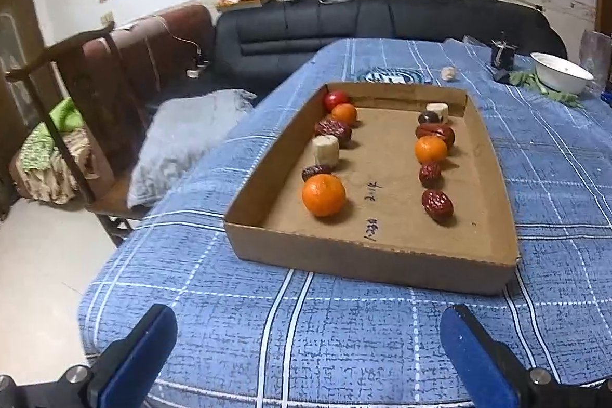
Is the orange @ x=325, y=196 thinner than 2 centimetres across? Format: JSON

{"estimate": false}

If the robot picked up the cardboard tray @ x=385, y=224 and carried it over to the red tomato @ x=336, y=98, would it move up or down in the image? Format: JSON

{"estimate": "up"}

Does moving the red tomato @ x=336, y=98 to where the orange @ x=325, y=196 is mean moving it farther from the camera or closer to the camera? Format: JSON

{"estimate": "closer"}

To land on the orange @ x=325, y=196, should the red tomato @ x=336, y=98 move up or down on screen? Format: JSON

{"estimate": "down"}

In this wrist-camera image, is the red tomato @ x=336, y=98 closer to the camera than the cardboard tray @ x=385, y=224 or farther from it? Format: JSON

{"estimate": "farther"}

